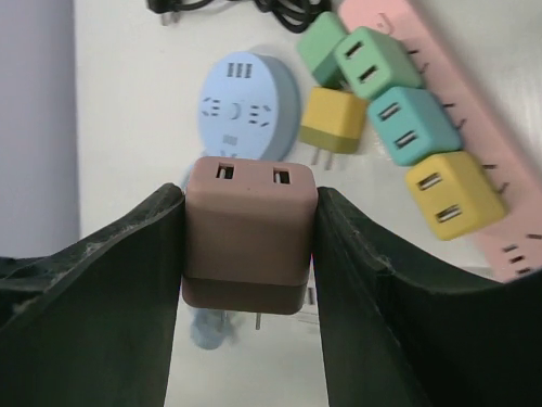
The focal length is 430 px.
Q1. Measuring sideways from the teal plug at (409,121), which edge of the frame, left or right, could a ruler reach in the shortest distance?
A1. Right.

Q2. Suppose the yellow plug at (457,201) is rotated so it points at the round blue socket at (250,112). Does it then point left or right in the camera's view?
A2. Left.

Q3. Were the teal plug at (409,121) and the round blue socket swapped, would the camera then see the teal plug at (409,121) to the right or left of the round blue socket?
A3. Left.

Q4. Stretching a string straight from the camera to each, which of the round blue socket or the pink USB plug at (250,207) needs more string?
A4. The round blue socket.

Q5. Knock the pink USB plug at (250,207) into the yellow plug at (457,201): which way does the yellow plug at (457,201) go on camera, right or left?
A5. Right.

